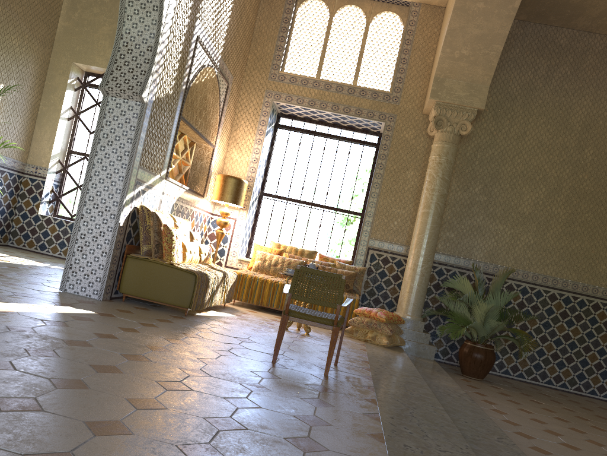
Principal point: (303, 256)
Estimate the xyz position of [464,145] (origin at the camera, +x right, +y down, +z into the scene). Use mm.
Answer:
(3840, -2672, 12522)

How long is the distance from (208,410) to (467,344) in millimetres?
8229

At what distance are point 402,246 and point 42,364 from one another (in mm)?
9566

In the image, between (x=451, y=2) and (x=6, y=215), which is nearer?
(x=451, y=2)

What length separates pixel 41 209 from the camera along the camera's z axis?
1351cm

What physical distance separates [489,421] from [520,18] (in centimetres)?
1008

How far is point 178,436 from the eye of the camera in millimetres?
3331

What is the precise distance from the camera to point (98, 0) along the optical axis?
1345 centimetres

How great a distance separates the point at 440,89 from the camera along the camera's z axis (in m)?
11.5

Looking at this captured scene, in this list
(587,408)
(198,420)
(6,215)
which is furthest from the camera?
(6,215)

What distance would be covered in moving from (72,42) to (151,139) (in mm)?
6989

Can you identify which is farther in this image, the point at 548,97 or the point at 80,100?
the point at 80,100

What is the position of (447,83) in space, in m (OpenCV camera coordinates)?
(3.16, -3.80, 11.50)

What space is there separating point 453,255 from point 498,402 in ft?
14.1

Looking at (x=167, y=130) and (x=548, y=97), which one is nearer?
(x=167, y=130)

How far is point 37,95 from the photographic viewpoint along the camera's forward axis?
13.3m

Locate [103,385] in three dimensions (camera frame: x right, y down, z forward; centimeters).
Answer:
(-153, 98, 401)

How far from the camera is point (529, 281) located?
40.3ft

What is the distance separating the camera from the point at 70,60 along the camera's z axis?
13472mm

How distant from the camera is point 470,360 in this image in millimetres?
10855

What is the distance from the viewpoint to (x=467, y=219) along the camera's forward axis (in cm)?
1247

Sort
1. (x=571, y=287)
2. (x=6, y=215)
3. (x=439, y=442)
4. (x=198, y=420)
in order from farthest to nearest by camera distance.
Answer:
(x=6, y=215) > (x=571, y=287) > (x=439, y=442) > (x=198, y=420)

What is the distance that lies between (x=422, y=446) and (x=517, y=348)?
8974mm
